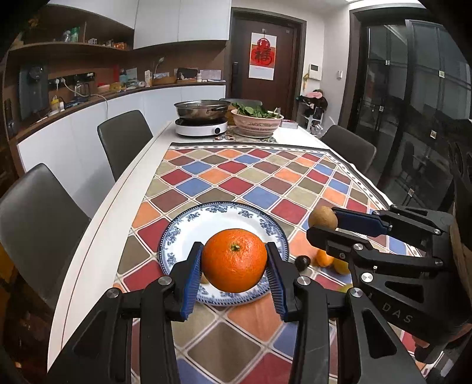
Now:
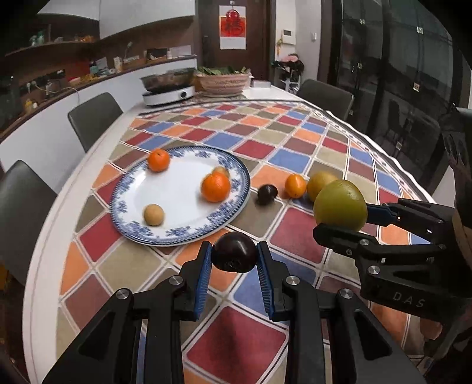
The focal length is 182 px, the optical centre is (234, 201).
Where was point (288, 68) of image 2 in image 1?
[312, 105]
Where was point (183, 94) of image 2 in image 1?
[217, 129]
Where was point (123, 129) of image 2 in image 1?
[157, 160]
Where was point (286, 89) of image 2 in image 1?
[308, 125]
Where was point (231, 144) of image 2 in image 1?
[269, 203]
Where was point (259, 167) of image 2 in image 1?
[295, 233]
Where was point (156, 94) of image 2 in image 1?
[190, 126]
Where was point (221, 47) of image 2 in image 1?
[250, 76]
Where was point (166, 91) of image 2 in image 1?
[200, 123]
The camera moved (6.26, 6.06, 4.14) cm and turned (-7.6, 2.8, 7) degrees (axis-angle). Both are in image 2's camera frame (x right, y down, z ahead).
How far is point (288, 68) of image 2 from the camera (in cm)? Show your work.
Same point in image 1: (312, 105)
Lens distortion: too large to triangulate
Depth ≈ 160.4 cm
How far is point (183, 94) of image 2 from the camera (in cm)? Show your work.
Same point in image 1: (217, 129)
Lens distortion: too large to triangulate
Depth ≈ 64.4 cm
